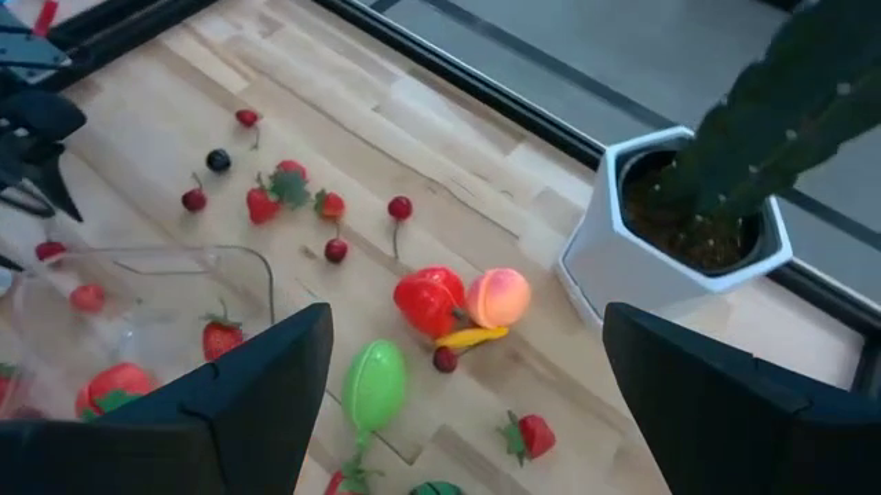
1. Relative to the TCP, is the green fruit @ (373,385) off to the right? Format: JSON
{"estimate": false}
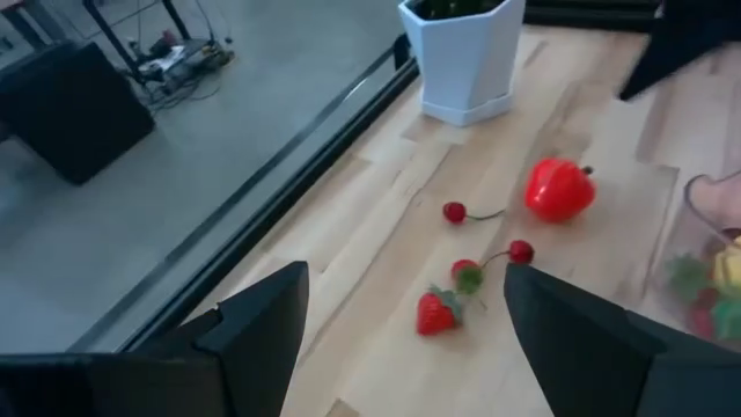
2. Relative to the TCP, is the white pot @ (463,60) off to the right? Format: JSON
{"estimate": true}
